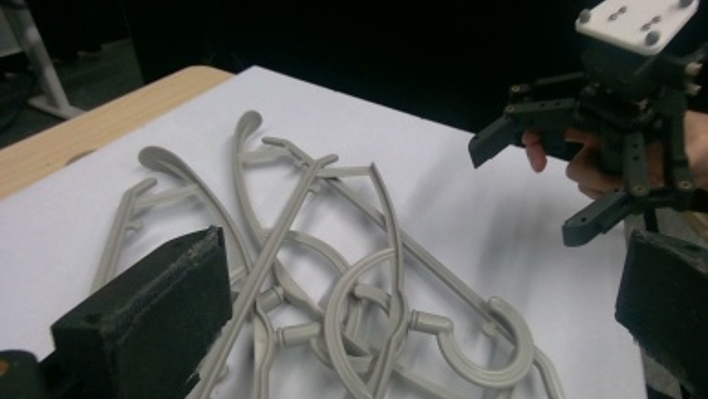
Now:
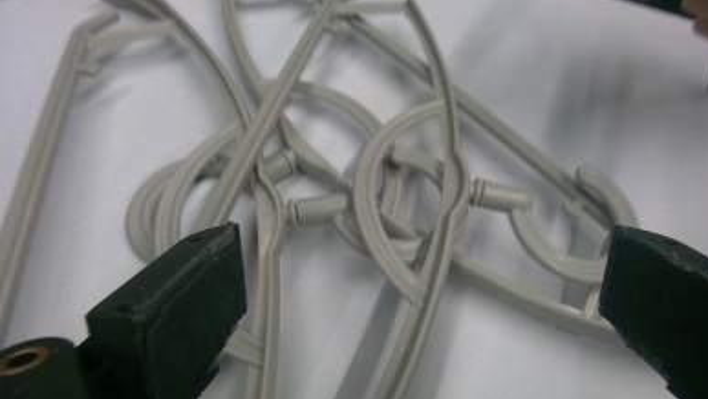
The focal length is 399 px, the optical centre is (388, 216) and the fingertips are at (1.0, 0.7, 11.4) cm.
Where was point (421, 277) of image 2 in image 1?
[369, 385]
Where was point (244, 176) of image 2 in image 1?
[247, 310]
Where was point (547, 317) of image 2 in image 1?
out of view
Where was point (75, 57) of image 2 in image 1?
[126, 216]
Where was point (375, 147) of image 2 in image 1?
[343, 283]
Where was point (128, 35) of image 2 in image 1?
[164, 198]
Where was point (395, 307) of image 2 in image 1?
out of view
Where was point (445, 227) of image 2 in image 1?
[388, 347]
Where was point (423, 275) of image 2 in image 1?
[370, 384]
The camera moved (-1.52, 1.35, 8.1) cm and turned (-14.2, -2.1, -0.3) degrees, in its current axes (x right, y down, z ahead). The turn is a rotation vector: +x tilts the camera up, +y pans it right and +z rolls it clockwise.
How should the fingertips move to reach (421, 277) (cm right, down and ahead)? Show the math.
Match in image 1: (369, 385)
Lens distortion: small
With the camera's turn undone = (369, 385) rotated by (14.2, 2.1, 0.3) degrees = (384, 277)
Shift in x = 384 − 421 = -37 px
Pixels from centre = 384 − 388 = -4 px
Depth = (focal length × move right − pixels from centre × move ahead) / shift = (399 × (-1.52) − (-4) × 8.1) / (-37) = (-606.48 − (-32.4)) / (-37) = -574.08 / (-37) = 15.5 cm
Right of the camera = (x − centre x) × depth / focal length = (421 − 388) × 15.5 / 399 = 1.3 cm
Down from the camera = (y − centre y) × depth / focal length = (277 − 216) × 15.5 / 399 = 2.4 cm
From the fingertips = (right, down, depth) − fingertips = (1.3, 2.4, 15.5) − (1.0, 0.7, 11.4) = (0.3, 1.7, 4.1) cm
If I closed now, would that point be between the fingertips? no
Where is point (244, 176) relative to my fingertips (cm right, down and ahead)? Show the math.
Match in image 1: (247, 310)
Lens distortion: small
With the camera's turn undone = (247, 310) rotated by (14.2, 2.1, 0.3) degrees = (267, 208)
Shift in y = 208 − 176 = 32 px
Pixels from centre = 208 − 216 = -8 px
Depth = (focal length × move down − pixels from centre × move ahead) / shift = (399 × 1.35 − (-8) × 8.1) / 32 = (538.65 − (-64.8)) / 32 = 603.45 / 32 = 18.9 cm
Right of the camera = (x − centre x) × depth / focal length = (244 − 388) × 18.9 / 399 = -6.8 cm
Down from the camera = (y − centre y) × depth / focal length = (176 − 216) × 18.9 / 399 = -1.9 cm
From the fingertips = (right, down, depth) − fingertips = (-6.8, -1.9, 18.9) − (1.0, 0.7, 11.4) = (-7.8, -2.6, 7.5) cm
If I closed now, would that point be between the fingertips? no
